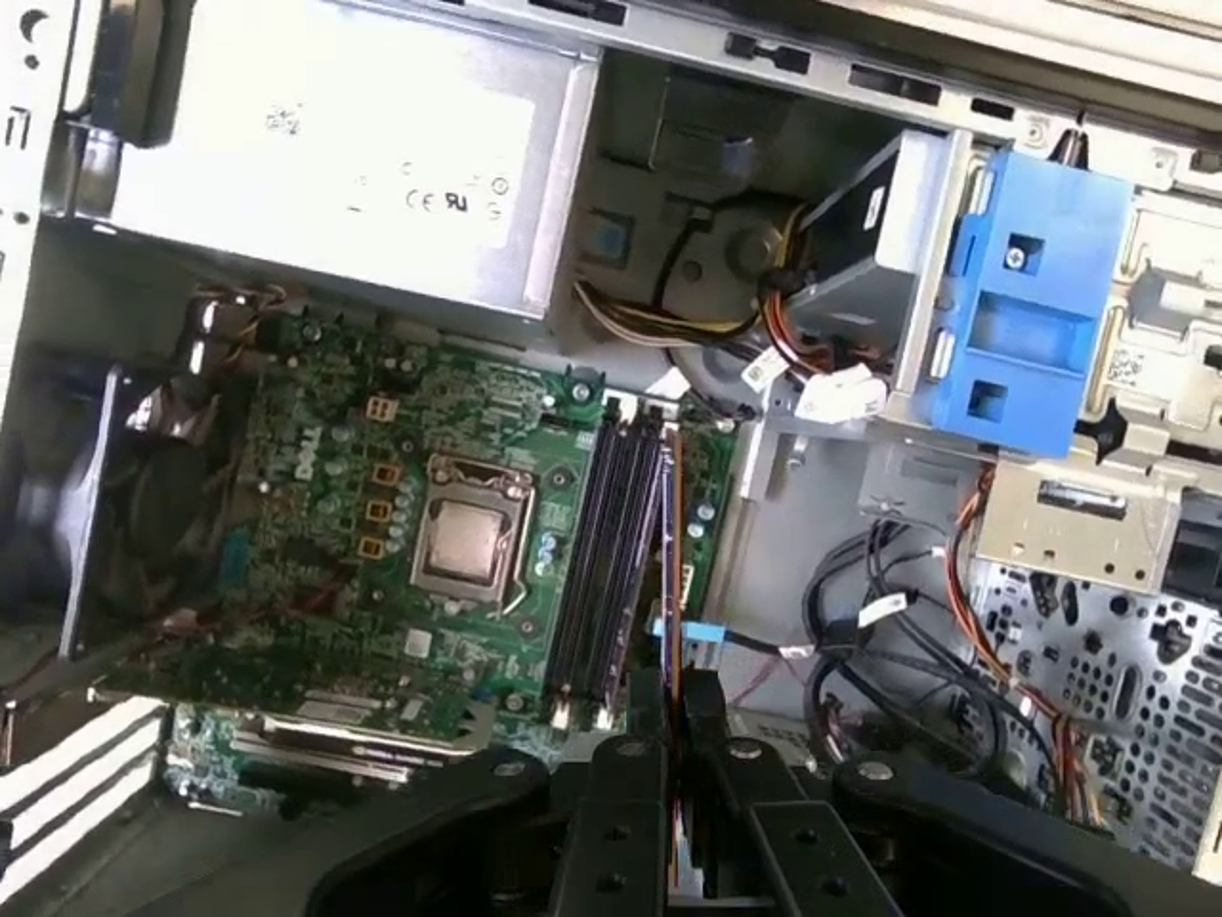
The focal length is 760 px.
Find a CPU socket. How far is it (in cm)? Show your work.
Position in the image: (478, 501)
Edge pixels: (459, 598), (485, 463)
Apparent span = √((485 − 459)² + (598 − 463)²) = 137 px
Actual span ≈ 6.7 cm
Distance = focal length × actual span / apparent span = 760 × 6.7 / 137 = 37.2 cm
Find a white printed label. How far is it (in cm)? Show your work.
Position in the image: (770, 363)
Edge pixels: (748, 385), (780, 353)
Apparent span = √((780 − 748)² + (385 − 353)²) = 45 px
Actual span ≈ 2.0 cm
Distance = focal length × actual span / apparent span = 760 × 2.0 / 45 = 33.8 cm
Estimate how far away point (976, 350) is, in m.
0.215
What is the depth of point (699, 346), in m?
0.377
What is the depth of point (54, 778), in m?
0.290
